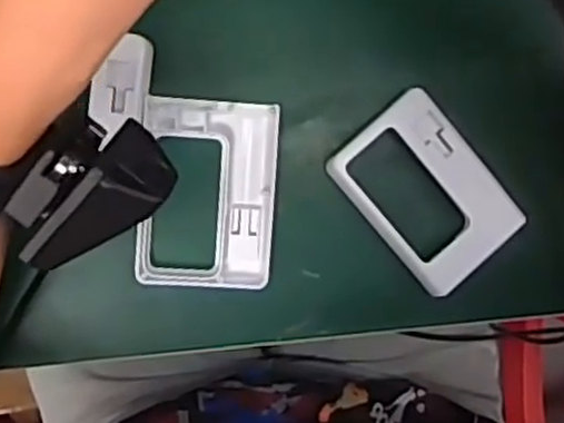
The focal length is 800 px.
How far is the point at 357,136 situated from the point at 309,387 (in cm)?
19.8

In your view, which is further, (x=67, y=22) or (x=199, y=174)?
(x=199, y=174)

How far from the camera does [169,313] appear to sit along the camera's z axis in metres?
0.43

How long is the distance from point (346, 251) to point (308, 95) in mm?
86

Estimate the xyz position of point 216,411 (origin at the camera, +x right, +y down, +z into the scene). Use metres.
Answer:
(-0.041, 0.126, 0.503)

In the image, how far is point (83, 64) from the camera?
0.23 m

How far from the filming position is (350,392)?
1.745ft

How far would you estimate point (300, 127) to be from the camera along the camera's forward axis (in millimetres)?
419

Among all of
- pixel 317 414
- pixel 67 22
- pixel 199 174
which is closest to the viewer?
pixel 67 22

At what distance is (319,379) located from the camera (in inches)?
21.57

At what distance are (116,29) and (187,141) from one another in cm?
18.1

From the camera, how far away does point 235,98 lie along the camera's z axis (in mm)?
414

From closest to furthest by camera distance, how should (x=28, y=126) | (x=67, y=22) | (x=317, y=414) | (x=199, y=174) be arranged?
(x=67, y=22)
(x=28, y=126)
(x=199, y=174)
(x=317, y=414)

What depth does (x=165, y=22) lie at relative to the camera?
0.40 meters

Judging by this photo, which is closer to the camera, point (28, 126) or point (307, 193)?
point (28, 126)

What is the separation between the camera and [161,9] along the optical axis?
40.2 cm

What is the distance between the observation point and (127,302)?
43.2 cm

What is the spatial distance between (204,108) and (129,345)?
0.443 feet

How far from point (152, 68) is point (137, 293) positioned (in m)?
0.12

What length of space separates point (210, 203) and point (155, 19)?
96mm

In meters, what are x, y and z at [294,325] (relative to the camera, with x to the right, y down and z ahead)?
(0.007, 0.062, 0.432)

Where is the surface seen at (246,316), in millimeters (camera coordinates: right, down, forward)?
(-19, 57, 435)
